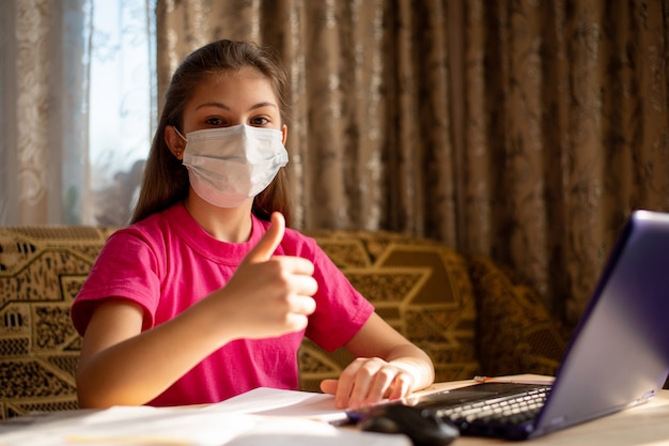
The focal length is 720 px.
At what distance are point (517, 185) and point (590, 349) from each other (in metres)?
1.78

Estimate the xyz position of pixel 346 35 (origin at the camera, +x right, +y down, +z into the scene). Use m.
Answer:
(0.04, -0.65, 2.51)

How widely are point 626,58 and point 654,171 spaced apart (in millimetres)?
362

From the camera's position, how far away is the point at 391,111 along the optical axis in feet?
8.54

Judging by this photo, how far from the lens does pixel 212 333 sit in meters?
0.81

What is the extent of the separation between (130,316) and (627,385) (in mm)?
672

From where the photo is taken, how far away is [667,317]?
835 mm

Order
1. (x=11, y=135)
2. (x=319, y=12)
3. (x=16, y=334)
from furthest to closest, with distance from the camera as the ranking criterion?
(x=319, y=12) → (x=11, y=135) → (x=16, y=334)

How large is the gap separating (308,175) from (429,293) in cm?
57

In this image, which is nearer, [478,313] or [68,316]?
[68,316]

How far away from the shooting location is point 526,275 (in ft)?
7.93

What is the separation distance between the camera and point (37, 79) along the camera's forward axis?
206 cm

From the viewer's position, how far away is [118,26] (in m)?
2.17

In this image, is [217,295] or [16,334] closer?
[217,295]

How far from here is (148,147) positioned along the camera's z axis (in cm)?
218

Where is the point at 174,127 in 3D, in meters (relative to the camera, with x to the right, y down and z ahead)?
(-0.30, -0.18, 1.37)

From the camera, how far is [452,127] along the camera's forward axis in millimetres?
2666

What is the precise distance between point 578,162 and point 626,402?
58.1 inches

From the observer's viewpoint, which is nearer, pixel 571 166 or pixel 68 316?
pixel 68 316

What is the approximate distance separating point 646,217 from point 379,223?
6.24ft

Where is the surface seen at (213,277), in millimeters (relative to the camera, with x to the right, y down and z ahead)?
(-218, 98, 1301)

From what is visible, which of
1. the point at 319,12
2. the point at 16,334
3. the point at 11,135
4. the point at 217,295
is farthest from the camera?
the point at 319,12

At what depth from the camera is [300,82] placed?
237cm
